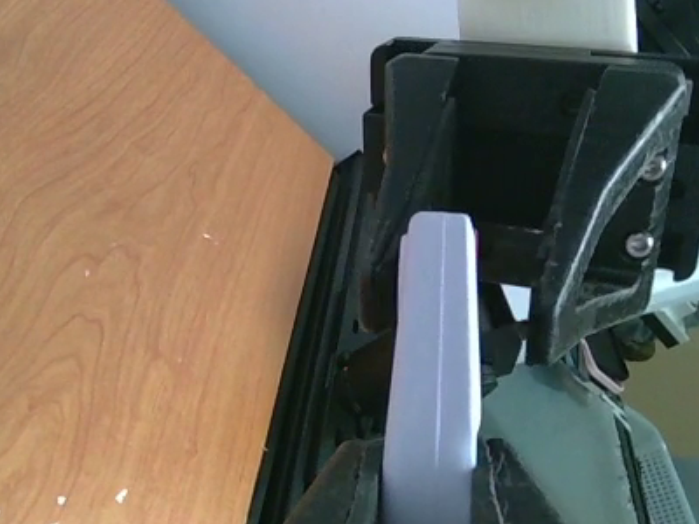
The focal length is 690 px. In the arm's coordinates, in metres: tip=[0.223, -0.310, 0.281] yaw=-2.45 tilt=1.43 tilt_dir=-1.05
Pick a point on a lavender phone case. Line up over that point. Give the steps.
Lavender phone case: at (437, 371)
Where the gripper would land: below the image
Gap right in the image: about -0.011 m
Gap up in the image: about 0.006 m
Image right, in the arm's axes = (cos(yaw), sin(yaw)) = (cos(-2.45), sin(-2.45)) = (-0.770, -0.638)
Image up, in the arm's axes = (-sin(yaw), cos(yaw)) = (0.638, -0.770)
Move = gap right * image right + gap up * image up = -0.011 * (-0.770, -0.638) + 0.006 * (0.638, -0.770) = (0.012, 0.002) m
New position = tip + move = (0.223, -0.310) + (0.012, 0.002) = (0.235, -0.308) m
Length of the move = sqrt(0.012^2 + 0.002^2) = 0.012 m
Lined up before the move (within 0.02 m)? 0.012 < 0.02, so yes
